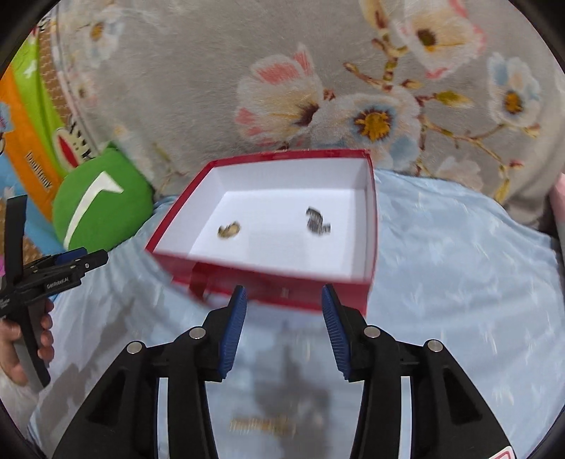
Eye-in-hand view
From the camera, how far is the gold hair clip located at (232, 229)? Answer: Roughly 40.0 cm from the viewpoint.
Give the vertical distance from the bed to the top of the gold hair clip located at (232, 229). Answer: It reaches 2.1 cm.
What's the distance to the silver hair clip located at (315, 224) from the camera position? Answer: Roughly 36.5 cm from the viewpoint.
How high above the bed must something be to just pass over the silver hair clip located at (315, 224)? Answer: Its top is 3.1 cm up.
